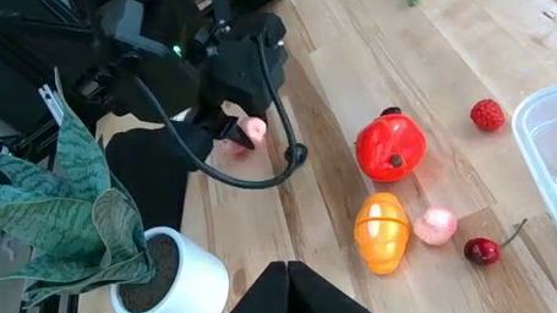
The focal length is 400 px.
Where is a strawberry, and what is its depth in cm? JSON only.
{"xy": [486, 115], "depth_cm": 33.8}
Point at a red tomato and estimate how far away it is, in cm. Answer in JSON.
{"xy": [391, 146], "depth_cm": 34.3}
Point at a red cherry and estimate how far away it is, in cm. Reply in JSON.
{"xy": [484, 248], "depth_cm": 29.1}
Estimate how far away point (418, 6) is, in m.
0.463
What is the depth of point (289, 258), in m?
0.395
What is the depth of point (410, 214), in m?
0.351
